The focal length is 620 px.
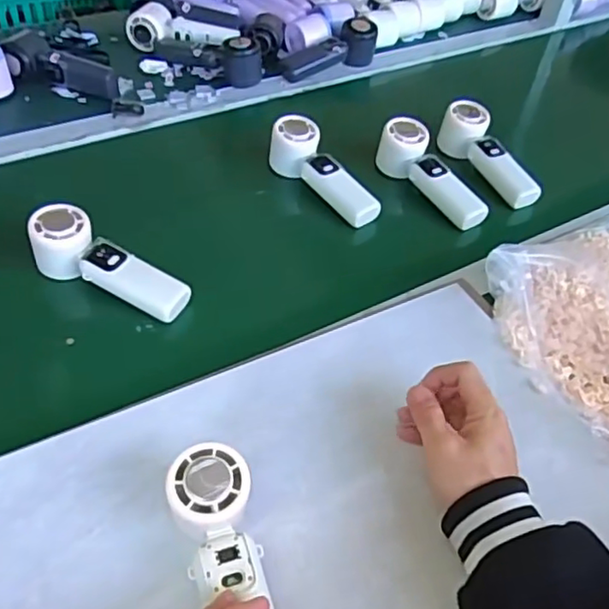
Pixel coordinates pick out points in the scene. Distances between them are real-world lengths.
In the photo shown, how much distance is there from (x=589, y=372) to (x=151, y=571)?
16.54 inches

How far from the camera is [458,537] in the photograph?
42.7 centimetres

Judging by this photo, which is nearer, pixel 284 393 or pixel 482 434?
pixel 482 434

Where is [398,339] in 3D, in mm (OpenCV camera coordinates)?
(87, 33, 579)

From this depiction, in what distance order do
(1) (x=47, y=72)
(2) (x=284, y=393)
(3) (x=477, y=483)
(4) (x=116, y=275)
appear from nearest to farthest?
(3) (x=477, y=483), (2) (x=284, y=393), (4) (x=116, y=275), (1) (x=47, y=72)

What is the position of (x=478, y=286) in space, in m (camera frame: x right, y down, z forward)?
(0.181, -0.019, 0.650)

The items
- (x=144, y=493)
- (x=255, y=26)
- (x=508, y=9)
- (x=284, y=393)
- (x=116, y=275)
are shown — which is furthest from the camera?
(x=508, y=9)

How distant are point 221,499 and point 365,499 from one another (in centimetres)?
12.0

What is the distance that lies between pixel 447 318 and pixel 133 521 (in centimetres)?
33.6

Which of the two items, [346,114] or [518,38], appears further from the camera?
[518,38]

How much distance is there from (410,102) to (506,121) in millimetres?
206

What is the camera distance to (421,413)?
47.0 centimetres

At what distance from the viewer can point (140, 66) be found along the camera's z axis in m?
0.90

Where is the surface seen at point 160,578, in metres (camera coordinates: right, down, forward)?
(-0.099, 0.188, 0.428)

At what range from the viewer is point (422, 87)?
117.7cm

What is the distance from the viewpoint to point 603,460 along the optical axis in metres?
0.52

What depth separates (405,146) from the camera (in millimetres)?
757

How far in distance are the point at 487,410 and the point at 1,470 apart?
36.0cm

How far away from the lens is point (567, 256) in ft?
2.10

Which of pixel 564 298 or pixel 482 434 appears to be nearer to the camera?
pixel 482 434

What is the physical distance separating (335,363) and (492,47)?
848mm

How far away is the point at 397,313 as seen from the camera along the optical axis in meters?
0.60

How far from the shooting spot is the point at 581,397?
21.51 inches
